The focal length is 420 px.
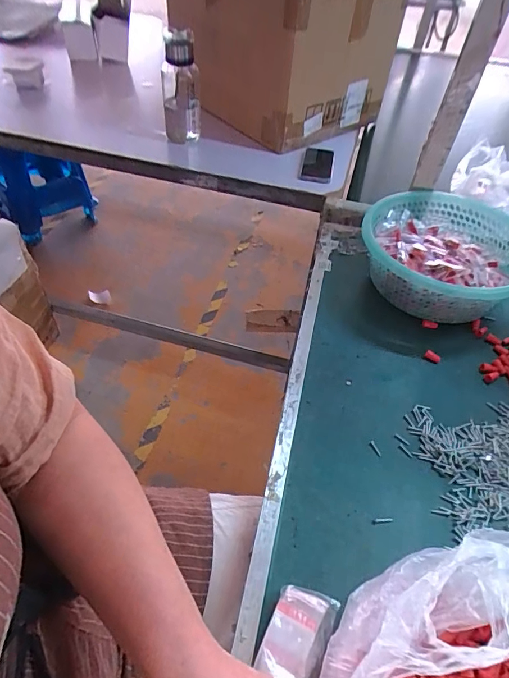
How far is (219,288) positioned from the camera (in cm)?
184.1

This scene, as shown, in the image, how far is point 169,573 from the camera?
0.283 m

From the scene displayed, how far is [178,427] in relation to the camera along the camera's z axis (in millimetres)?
1390

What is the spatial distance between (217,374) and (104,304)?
1.927 feet

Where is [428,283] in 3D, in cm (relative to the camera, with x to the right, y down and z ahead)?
(25.1, -8.0, 60.4)

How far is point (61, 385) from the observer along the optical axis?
31.6cm

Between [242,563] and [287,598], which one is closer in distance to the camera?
[287,598]

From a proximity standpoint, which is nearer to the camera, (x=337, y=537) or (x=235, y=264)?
(x=337, y=537)

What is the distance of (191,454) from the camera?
1.336 m

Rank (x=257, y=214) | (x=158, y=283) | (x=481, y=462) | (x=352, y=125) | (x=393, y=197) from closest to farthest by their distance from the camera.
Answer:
(x=481, y=462) → (x=393, y=197) → (x=352, y=125) → (x=158, y=283) → (x=257, y=214)

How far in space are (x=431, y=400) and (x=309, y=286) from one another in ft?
0.917

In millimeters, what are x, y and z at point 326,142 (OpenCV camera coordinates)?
(198, -538, 1145)

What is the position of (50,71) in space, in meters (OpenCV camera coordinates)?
(-0.677, -0.890, 1.389)

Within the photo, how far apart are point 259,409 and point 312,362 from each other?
2.755 ft

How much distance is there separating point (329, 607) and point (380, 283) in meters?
0.480

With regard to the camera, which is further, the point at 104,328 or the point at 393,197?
the point at 104,328

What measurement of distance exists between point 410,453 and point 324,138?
2.966 ft

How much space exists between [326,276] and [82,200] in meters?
1.673

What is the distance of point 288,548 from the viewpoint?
0.450 m

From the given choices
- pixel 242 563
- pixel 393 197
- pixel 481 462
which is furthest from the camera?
pixel 393 197

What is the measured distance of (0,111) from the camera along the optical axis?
135.9 centimetres

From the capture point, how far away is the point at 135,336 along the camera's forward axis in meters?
1.480

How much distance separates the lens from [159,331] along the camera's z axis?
147.5cm
